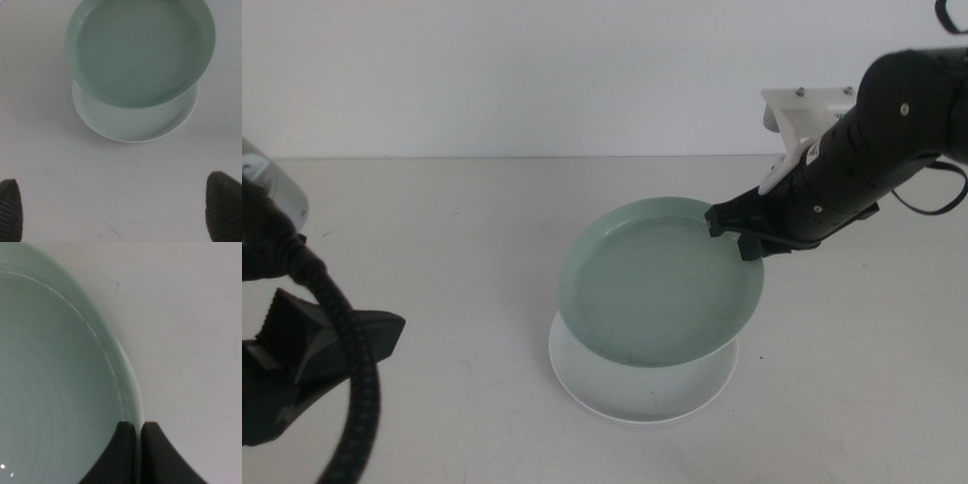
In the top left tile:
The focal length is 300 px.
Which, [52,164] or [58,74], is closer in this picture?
[52,164]

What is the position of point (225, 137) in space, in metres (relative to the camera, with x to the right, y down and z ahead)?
(0.145, 0.023, 0.431)

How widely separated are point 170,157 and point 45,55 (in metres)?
0.280

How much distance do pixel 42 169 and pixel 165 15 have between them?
270 millimetres

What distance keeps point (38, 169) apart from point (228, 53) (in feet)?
1.146

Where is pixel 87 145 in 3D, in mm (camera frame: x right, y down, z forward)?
(-49, 36, 442)

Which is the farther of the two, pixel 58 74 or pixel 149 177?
pixel 58 74

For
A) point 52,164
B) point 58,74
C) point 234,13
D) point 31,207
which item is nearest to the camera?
point 31,207

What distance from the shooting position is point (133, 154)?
430 mm

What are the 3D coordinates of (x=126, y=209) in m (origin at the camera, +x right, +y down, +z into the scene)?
(0.007, 0.115, 0.393)

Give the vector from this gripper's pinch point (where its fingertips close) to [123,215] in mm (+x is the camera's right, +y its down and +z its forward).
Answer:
(5, 92, 271)

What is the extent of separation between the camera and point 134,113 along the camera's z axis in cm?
45.6

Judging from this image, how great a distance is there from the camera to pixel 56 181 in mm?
418

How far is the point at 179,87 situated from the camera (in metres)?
0.400

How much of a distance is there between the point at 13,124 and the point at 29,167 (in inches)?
3.16

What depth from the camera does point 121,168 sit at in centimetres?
42.0

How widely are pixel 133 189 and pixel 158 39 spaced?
203mm

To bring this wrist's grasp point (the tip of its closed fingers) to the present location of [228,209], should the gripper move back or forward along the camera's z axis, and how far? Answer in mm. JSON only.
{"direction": "back", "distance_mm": 18}

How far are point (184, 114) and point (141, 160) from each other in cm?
9.1

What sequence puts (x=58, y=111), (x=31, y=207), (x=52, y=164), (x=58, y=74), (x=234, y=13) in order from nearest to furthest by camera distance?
(x=31, y=207) → (x=52, y=164) → (x=58, y=111) → (x=58, y=74) → (x=234, y=13)

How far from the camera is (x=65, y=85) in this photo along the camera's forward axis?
19.55 inches

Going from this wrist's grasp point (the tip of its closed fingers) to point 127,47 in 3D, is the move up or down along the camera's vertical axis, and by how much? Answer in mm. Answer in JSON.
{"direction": "up", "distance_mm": 129}

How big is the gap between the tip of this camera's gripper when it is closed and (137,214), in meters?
0.286

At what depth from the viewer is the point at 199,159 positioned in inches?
16.49

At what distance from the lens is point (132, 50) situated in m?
0.411

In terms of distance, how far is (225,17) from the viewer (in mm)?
542

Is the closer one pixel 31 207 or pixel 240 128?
pixel 31 207
